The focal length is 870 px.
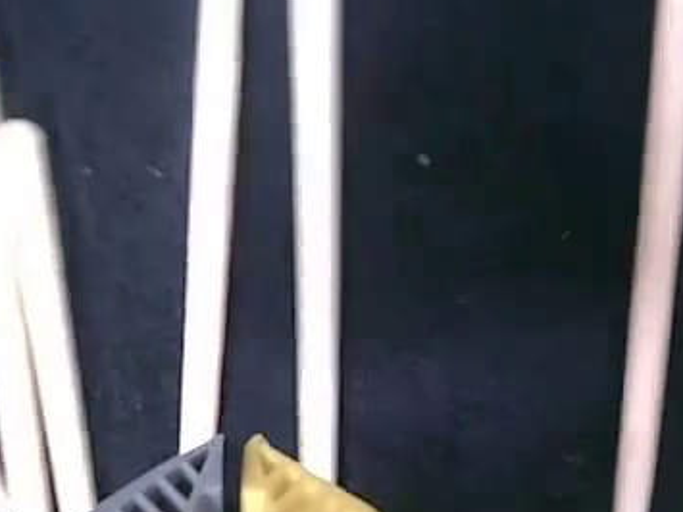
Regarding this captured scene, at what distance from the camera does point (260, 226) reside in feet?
0.42

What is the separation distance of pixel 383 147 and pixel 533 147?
2.1cm

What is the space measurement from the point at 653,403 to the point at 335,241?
0.194 feet

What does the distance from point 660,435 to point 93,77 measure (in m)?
0.11

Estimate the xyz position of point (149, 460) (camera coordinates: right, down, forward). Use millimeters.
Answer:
(-32, 34, 144)

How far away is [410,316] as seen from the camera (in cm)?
13.7

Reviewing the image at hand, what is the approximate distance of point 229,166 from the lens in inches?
4.96

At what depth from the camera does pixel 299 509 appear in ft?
0.38

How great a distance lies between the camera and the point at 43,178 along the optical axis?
12.5cm

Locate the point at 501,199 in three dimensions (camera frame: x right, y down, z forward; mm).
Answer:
(23, -8, 131)

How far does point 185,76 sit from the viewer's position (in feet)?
0.40

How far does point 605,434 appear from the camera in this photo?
14.7cm

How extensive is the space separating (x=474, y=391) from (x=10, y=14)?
88 mm

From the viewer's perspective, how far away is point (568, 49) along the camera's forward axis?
4.85 inches

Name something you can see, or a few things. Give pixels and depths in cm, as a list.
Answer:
- chopstick [210,166]: 12.6 cm
